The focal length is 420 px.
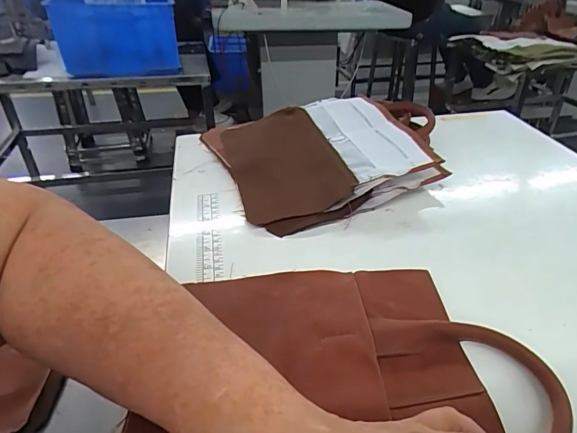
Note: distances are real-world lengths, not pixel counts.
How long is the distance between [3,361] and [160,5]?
42.80 inches

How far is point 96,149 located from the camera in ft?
7.259

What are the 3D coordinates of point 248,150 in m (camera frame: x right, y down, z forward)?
(-0.050, -0.083, 0.533)

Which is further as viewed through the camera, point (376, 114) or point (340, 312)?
point (376, 114)

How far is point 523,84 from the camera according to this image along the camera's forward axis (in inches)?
61.82

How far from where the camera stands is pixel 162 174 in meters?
1.962

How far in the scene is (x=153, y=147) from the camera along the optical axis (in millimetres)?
2196

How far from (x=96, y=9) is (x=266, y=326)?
1.497m

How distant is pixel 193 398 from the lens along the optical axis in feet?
0.646

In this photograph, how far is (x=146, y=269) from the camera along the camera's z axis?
0.254 meters

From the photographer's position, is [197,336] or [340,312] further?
[340,312]

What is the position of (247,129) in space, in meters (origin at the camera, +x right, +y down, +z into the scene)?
(-0.057, -0.126, 0.607)

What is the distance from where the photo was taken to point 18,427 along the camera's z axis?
525 mm

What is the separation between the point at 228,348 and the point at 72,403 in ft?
1.578

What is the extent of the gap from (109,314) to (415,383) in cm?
19.2

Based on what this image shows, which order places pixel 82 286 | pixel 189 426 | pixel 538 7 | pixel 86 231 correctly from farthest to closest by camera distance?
1. pixel 538 7
2. pixel 86 231
3. pixel 82 286
4. pixel 189 426

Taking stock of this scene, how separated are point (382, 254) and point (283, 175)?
0.455 ft

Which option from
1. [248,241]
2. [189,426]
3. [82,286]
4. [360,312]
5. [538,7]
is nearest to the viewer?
[189,426]

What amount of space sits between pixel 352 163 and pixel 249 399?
328 millimetres

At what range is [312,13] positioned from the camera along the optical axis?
63.59 inches

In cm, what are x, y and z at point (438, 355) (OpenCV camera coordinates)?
(10.5, 9.7, 28.3)

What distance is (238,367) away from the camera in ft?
0.670
